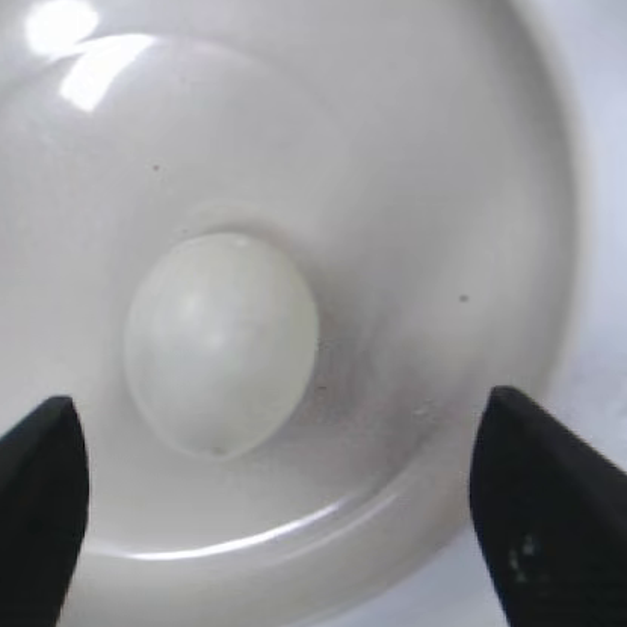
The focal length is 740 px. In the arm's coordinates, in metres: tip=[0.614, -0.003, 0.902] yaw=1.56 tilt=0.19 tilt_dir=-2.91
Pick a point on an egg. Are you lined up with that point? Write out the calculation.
Egg: at (222, 343)
Where the gripper would land: (295, 304)
Error right in the image ≈ -0.022 m
Error up in the image ≈ -0.013 m
Image right, in the arm's axes = (cos(yaw), sin(yaw)) = (cos(1.56), sin(1.56)) = (0.011, 1.000)
Image up, in the arm's axes = (-sin(yaw), cos(yaw)) = (-1.000, 0.011)
Move = error right × image right + error up × image up = -0.022 × (0.011, 1.000) + (-0.013) × (-1.000, 0.011) = (0.013, -0.022) m
Goal = tip + move = (0.614, -0.003) + (0.013, -0.022) = (0.627, -0.025) m
Distance to move = √(0.013² + (-0.022)²) = 0.026 m
Lined up (within 0.02 m)? 0.026 ≥ 0.02, so no
